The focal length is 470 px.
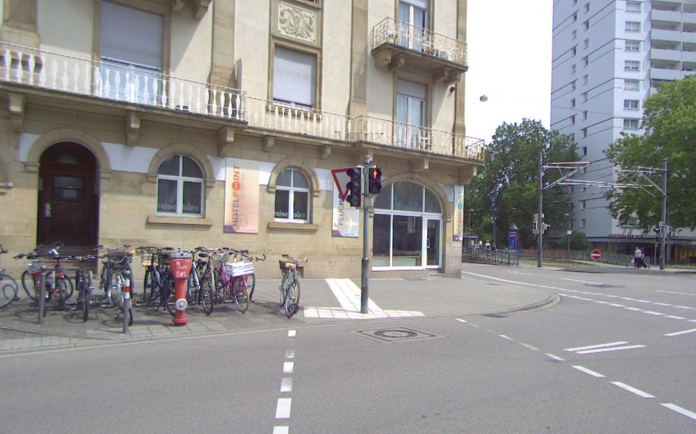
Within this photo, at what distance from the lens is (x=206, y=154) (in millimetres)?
14153

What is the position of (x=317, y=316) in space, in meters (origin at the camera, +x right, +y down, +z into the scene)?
(-0.59, 1.88, 9.11)

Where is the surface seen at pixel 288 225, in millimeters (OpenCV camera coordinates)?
(-1968, 282, 15512)

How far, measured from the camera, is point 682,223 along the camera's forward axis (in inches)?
2266

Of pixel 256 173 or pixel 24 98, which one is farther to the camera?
pixel 256 173

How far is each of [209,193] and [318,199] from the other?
3.77 meters

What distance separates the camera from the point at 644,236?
66560mm

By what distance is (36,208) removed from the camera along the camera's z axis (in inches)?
553

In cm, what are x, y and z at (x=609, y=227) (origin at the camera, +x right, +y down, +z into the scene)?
(3788, 148, 6790)

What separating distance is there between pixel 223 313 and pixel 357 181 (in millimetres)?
3754

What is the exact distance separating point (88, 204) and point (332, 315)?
392 inches

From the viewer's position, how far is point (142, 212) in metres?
13.2

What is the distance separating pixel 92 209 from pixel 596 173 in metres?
72.7

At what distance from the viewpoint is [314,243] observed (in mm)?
16063

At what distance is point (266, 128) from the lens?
48.4ft

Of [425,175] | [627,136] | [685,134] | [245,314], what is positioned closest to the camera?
[245,314]

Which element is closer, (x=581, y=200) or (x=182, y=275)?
(x=182, y=275)

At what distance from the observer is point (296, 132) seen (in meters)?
15.3

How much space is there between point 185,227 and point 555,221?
72.9 metres

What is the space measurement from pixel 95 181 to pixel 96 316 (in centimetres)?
624

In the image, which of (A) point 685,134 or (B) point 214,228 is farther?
(A) point 685,134

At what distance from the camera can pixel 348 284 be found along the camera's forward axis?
564 inches

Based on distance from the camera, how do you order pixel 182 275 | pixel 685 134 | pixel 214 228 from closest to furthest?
1. pixel 182 275
2. pixel 214 228
3. pixel 685 134
